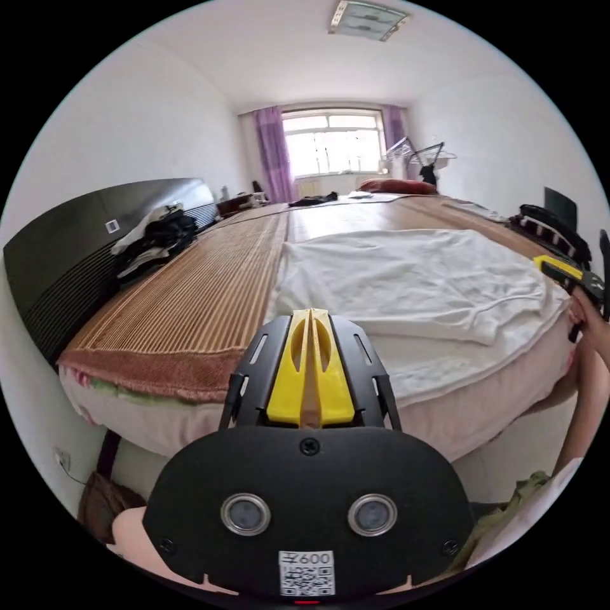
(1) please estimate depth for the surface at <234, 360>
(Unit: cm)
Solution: The z-distance from the camera to the surface at <234, 360> is 22.5 centimetres.
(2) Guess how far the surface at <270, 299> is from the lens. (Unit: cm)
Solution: The estimated depth of the surface at <270, 299> from the camera is 33.1 centimetres.
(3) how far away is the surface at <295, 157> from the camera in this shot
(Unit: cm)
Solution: From the lens, the surface at <295, 157> is about 353.9 centimetres away.
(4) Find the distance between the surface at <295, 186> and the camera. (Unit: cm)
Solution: In this image, the depth of the surface at <295, 186> is roughly 392.8 centimetres.
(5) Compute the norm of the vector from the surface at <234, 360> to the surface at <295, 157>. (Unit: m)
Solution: The estimated distance from the surface at <295, 157> to the surface at <234, 360> is 5.164 metres.
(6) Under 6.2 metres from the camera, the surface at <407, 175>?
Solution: yes
